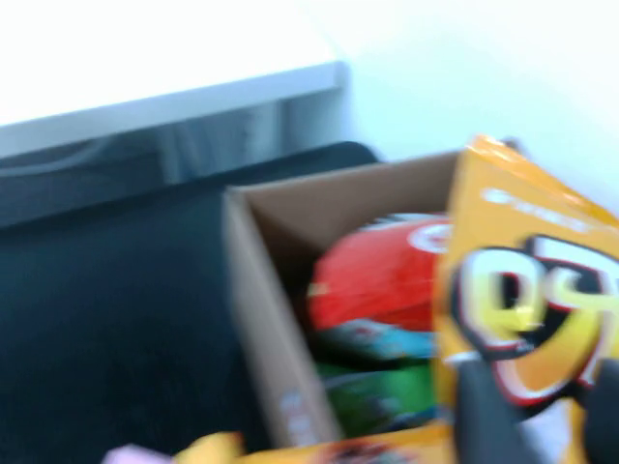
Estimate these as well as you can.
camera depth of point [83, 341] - 46.0 centimetres
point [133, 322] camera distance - 47.4 centimetres
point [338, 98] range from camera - 63.1 centimetres
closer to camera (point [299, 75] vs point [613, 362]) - Point [613, 362]
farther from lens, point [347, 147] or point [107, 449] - Point [347, 147]
